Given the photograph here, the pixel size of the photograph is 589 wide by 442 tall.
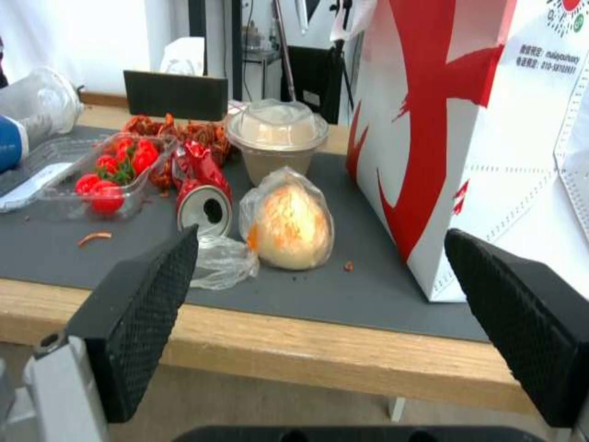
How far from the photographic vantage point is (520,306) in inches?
3.27

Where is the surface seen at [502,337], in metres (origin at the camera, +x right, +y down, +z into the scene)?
(0.064, 0.027, 0.091)

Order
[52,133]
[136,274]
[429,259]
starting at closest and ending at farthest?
1. [136,274]
2. [429,259]
3. [52,133]

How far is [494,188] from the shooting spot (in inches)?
9.52

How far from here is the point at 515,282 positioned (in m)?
0.087

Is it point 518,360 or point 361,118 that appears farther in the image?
point 361,118

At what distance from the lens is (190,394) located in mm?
1086

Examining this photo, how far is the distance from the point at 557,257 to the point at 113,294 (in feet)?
1.180

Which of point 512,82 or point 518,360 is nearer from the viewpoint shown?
point 518,360

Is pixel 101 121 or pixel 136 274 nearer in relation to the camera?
pixel 136 274

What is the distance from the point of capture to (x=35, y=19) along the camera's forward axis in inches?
29.45

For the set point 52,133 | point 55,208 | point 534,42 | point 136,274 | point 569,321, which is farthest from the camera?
point 52,133

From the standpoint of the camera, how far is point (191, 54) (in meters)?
0.741

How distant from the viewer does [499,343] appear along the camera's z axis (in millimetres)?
93

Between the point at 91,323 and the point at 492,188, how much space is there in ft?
0.892

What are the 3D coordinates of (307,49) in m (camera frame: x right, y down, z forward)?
(0.092, -1.038, 2.405)

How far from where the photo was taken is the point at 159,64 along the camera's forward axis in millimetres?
853

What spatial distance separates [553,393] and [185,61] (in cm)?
82.1

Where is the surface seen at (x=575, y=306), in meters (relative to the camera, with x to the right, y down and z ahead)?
(0.072, 0.017, 0.077)

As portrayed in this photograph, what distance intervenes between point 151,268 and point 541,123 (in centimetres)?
28.5

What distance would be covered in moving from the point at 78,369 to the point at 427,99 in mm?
279

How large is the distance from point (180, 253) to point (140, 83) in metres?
0.720

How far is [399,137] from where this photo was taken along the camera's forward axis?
1.027ft
